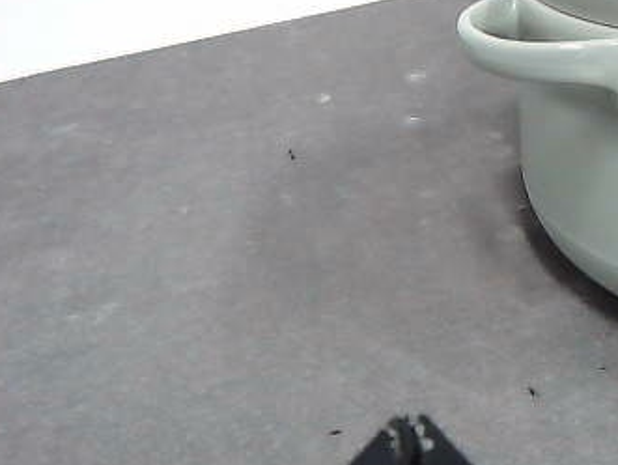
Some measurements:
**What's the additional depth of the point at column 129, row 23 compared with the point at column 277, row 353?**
Around 414 mm, I think.

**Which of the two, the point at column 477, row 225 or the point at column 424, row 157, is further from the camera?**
Looks like the point at column 424, row 157.

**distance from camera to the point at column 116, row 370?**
367 mm or so.

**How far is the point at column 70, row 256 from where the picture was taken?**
464 mm or so.

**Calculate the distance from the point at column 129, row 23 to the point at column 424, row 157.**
Straight line: 388 mm.

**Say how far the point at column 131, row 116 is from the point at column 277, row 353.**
It's about 329 mm.

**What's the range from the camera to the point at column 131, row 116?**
Roughly 631 mm from the viewpoint.

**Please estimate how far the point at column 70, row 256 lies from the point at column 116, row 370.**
About 115 mm.

